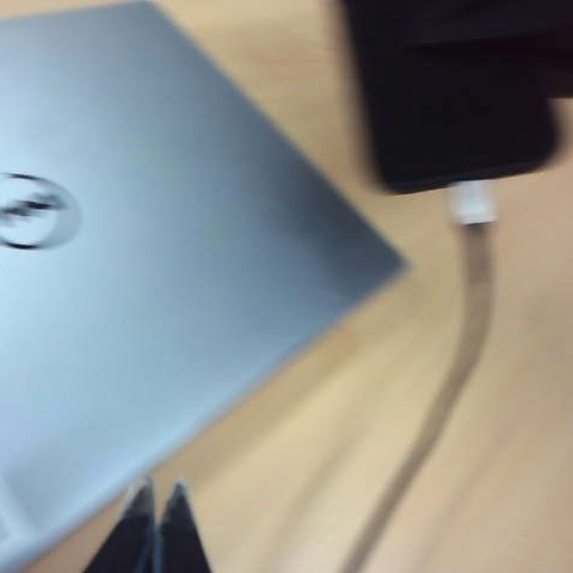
**Question:** How far does the hand have to reach forward to get level with the silver laptop at (98,245)?
**Answer:** 14.6 cm

**Question:** How big is the sideways gap from the hand to the silver laptop at (98,245), and which way?
**Answer:** Left: 4.1 cm

